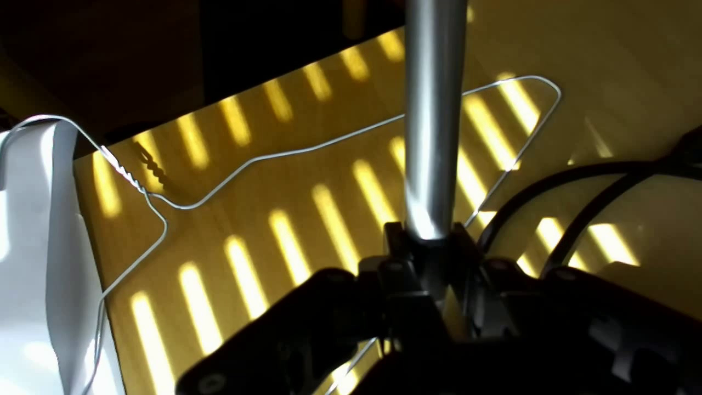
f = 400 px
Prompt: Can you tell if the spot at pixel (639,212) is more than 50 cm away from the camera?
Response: no

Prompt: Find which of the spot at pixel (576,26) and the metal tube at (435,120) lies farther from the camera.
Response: the spot at pixel (576,26)

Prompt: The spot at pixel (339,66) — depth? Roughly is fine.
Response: 26 cm

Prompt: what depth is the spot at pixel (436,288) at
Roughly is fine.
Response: 15 cm

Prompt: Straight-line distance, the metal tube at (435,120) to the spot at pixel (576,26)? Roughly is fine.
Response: 22 cm

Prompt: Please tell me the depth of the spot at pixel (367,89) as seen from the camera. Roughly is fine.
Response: 26 cm

